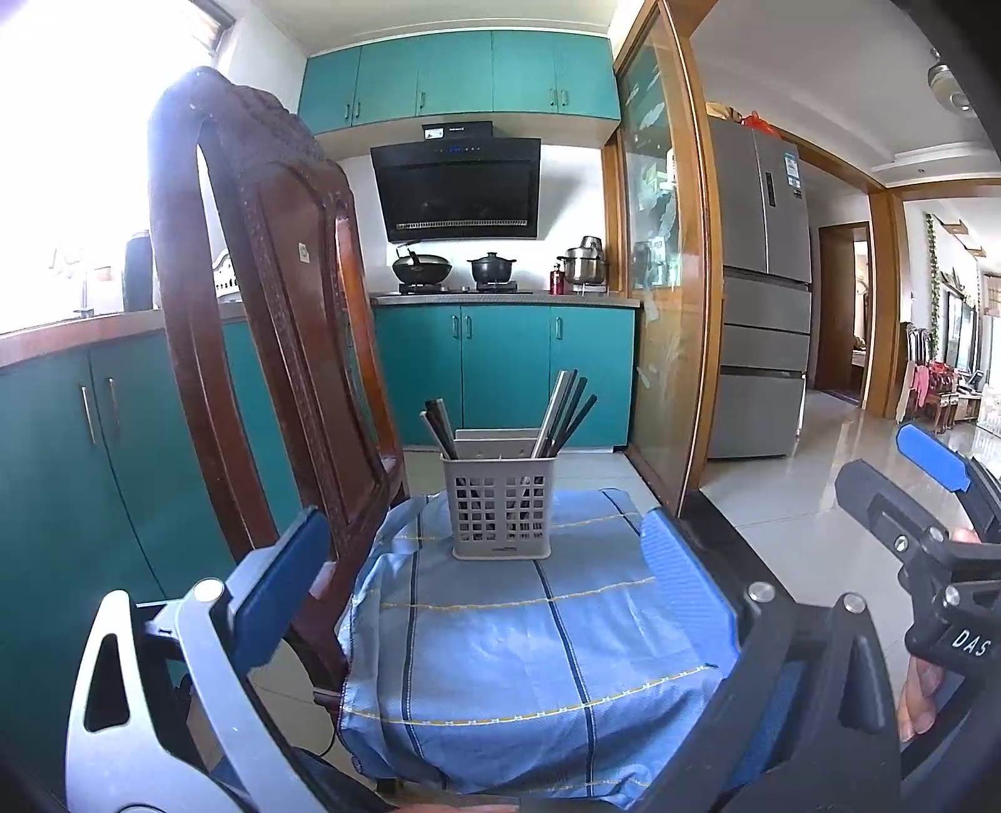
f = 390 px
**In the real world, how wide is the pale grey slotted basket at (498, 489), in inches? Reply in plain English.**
The pale grey slotted basket at (498, 489) has a width of 5.1 inches.

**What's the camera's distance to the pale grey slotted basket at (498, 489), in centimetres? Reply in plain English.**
The distance from the camera to the pale grey slotted basket at (498, 489) is 46.6 centimetres.

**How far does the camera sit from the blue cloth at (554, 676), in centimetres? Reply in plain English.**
The blue cloth at (554, 676) appears at a camera distance of 30.0 centimetres.

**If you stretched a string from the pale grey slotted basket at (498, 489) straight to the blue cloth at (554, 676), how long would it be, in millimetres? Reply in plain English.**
The 3D distance between the pale grey slotted basket at (498, 489) and the blue cloth at (554, 676) comes to 235 millimetres.

